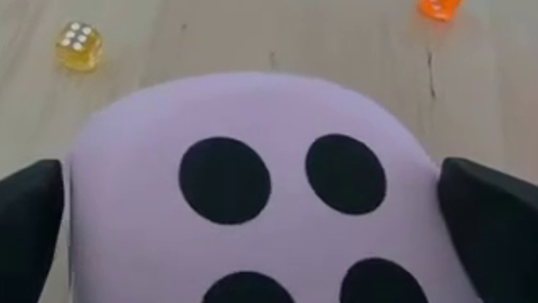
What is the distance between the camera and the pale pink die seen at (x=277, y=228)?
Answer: 9.6 centimeters
